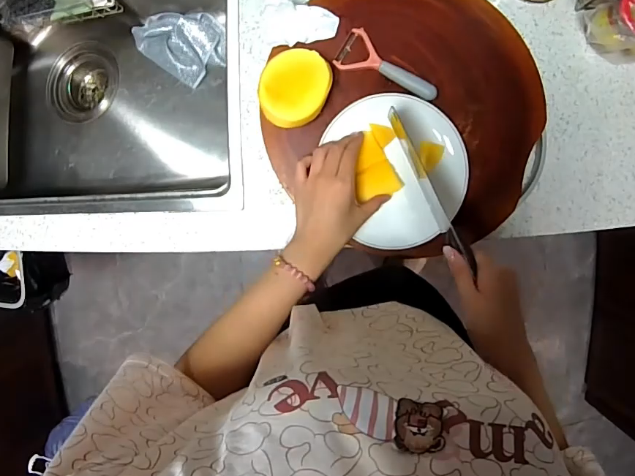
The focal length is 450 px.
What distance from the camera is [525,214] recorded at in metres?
0.629

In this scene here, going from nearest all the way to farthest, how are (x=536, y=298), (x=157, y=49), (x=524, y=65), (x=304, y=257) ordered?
(x=304, y=257) < (x=524, y=65) < (x=157, y=49) < (x=536, y=298)

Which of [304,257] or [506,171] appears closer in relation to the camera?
[304,257]

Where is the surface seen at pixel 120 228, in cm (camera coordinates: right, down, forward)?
(-29.5, -0.9, 63.3)

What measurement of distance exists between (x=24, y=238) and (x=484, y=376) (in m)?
0.696

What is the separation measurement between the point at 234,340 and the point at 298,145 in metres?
0.270

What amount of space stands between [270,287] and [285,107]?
0.700ft

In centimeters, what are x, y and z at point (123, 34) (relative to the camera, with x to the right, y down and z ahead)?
(-39.4, -40.7, 78.4)

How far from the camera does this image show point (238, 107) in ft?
2.037

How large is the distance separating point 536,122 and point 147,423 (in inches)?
23.66

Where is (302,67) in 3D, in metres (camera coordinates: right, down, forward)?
(-0.017, -0.201, 0.505)

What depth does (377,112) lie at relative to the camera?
0.566 metres

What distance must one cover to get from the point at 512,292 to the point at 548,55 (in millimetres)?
421

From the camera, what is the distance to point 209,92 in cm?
81.3

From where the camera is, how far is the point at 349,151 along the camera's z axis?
0.526m

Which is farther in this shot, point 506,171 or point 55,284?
point 55,284

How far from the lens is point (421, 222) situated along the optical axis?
56.8 centimetres

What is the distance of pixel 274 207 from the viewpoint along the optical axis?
2.078ft

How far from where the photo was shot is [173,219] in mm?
628

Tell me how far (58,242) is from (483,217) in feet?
2.100

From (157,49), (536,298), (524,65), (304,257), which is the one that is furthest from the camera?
(536,298)

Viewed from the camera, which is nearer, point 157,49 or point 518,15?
point 518,15

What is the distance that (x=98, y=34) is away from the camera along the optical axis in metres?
0.784
